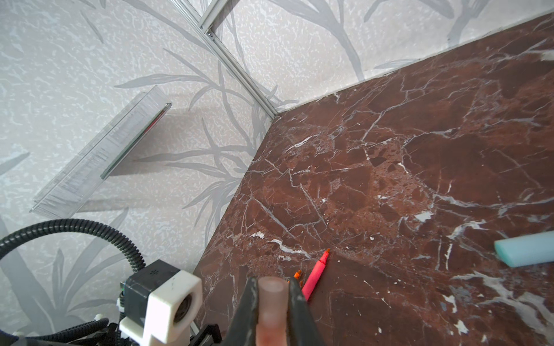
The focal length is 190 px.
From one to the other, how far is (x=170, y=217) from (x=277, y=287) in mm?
639

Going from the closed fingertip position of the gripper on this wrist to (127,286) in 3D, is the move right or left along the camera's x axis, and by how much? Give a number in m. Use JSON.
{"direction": "left", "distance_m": 0.099}

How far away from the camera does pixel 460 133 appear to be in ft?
1.027

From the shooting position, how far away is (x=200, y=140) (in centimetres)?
69.1

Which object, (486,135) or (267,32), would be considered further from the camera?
(267,32)

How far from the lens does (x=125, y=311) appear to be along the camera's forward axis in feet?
0.468

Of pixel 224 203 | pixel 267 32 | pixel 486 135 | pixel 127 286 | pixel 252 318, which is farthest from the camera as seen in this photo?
pixel 224 203

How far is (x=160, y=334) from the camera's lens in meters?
0.128

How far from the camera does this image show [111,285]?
0.534 metres

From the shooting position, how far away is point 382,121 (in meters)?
0.430

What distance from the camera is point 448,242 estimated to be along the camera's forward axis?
0.251m

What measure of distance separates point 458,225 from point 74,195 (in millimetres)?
708

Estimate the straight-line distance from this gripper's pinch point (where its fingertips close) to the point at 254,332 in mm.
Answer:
33

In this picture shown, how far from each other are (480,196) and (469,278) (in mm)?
102

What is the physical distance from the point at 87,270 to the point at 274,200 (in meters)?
0.511

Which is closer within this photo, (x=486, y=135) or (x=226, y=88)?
(x=486, y=135)

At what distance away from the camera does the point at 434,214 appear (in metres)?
0.277

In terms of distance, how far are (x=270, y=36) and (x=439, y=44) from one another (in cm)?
44.0

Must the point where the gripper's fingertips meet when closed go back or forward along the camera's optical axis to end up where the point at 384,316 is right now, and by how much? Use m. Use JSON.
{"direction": "forward", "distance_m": 0.159}

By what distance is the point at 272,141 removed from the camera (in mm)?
731

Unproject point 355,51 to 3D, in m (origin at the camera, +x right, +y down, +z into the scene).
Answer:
(0.238, -0.320, 0.539)

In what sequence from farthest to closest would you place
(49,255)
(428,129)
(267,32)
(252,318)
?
(267,32) > (49,255) > (428,129) > (252,318)

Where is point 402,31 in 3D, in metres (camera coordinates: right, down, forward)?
(0.313, -0.317, 0.461)

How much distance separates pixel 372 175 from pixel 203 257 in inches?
20.80

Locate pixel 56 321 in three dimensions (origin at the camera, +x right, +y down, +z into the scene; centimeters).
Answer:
(-51.3, 33.2, 46.8)

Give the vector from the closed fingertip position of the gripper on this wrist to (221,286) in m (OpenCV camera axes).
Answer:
(-0.119, 0.212, 0.392)

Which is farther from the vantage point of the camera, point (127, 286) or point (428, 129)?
point (428, 129)
